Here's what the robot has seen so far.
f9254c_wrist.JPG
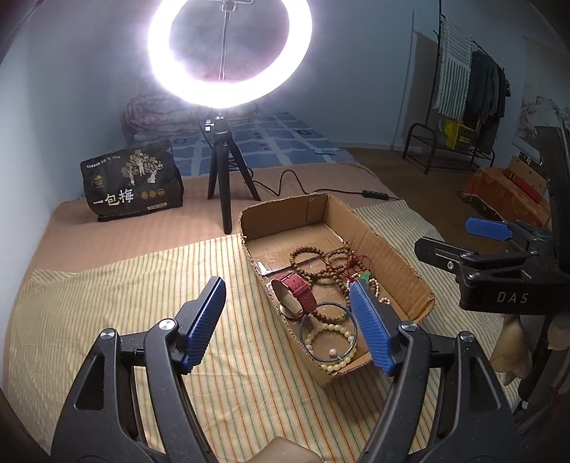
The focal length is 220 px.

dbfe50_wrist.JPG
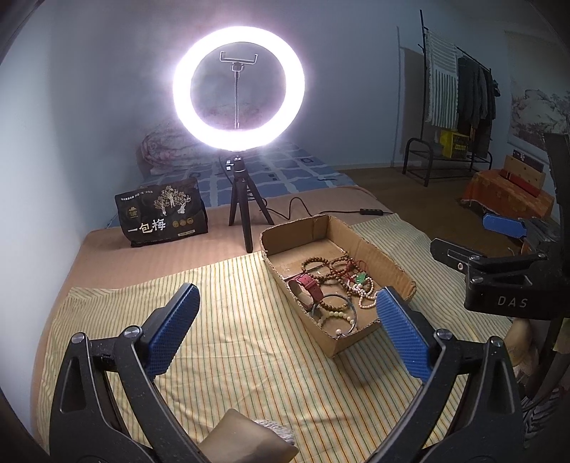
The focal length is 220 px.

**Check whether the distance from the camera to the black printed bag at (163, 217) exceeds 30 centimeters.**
yes

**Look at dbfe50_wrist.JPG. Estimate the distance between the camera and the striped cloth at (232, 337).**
roughly 29.3 centimeters

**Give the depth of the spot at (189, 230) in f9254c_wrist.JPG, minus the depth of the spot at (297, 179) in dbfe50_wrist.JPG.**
-49.8 centimeters

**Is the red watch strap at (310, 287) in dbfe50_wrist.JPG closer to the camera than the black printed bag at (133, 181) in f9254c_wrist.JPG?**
yes

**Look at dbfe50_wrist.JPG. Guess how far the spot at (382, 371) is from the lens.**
roughly 23.0 centimeters

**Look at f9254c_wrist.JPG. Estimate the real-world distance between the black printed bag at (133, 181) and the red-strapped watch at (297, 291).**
roughly 39.6 centimeters

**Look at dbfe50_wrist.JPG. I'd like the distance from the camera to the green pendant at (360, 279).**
roughly 37.1 centimeters

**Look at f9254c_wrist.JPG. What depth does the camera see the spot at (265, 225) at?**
roughly 35.6 centimeters

